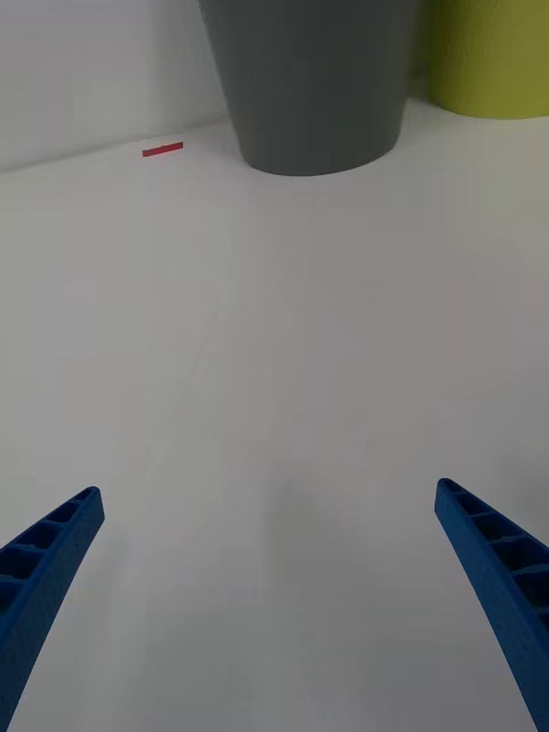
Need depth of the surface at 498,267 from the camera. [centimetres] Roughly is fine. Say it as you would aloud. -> twenty-eight centimetres
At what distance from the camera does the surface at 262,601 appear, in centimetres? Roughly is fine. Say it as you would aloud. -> seventeen centimetres
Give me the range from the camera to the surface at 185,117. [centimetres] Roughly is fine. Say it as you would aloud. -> fifty-one centimetres
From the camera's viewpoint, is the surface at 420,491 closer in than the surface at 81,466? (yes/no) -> yes
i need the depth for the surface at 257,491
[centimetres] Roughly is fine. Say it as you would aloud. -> twenty centimetres
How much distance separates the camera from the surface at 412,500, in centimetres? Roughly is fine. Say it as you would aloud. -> nineteen centimetres
